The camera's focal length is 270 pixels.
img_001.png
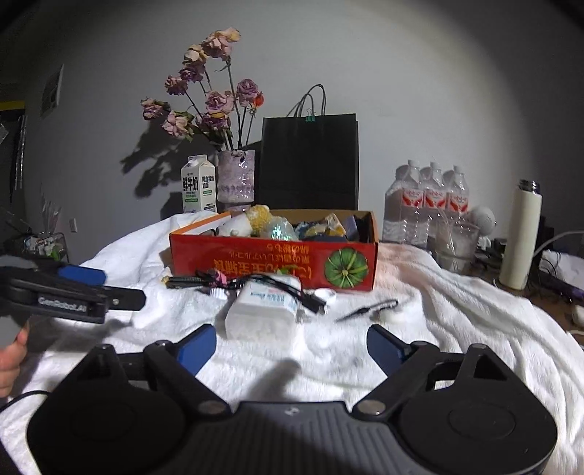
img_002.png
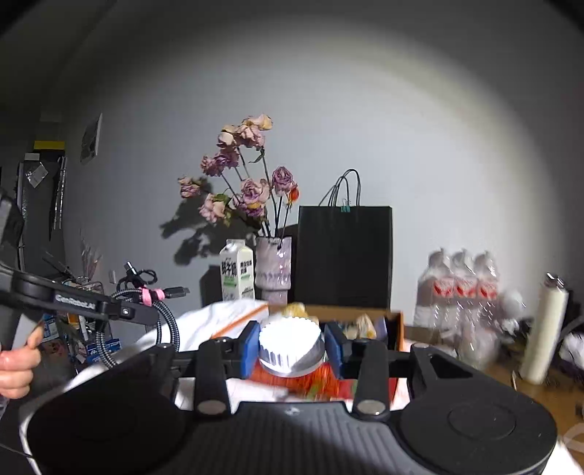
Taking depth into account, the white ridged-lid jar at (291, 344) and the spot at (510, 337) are 70.1 cm apart.
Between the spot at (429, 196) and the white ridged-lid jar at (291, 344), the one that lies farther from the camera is the spot at (429, 196).
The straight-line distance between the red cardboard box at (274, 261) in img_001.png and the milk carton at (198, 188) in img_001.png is 42.4 cm.
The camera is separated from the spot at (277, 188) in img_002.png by 64.7 cm.
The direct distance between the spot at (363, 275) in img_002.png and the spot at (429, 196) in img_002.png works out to 27.5 cm.
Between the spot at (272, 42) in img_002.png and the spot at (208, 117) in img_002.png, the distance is 38.5 cm.
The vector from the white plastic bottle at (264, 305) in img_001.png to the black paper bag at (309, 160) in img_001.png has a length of 47.2 cm.
